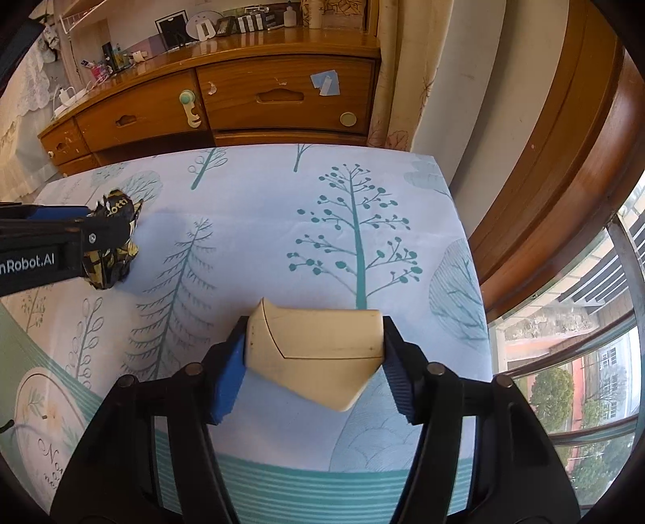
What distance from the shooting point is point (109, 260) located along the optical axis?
0.111 metres

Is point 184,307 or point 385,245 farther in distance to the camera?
point 385,245

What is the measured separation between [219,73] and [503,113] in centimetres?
45.6

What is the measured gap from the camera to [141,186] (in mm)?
197

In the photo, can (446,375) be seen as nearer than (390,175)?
Yes

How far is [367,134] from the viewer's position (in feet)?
1.378

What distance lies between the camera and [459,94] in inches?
8.58

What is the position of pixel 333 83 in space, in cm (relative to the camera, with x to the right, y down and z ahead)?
(2.7, -28.2, 34.5)

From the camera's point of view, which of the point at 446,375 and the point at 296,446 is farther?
the point at 296,446

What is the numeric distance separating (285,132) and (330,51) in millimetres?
185

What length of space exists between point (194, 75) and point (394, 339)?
51.5 centimetres

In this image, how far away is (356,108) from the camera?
0.381 m

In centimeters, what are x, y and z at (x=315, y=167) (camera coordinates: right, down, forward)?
(-0.1, -7.1, 19.8)

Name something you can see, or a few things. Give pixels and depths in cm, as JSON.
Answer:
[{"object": "beige box", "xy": [314, 351], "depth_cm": 9.4}, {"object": "tablecloth", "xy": [262, 226], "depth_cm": 16.4}, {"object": "wrapper", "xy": [119, 264], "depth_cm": 12.2}]

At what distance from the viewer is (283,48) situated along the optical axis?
295 mm

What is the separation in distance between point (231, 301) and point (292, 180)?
0.104 metres

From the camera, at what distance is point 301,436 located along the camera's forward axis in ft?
0.309

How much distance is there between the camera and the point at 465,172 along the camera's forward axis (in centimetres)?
34.0
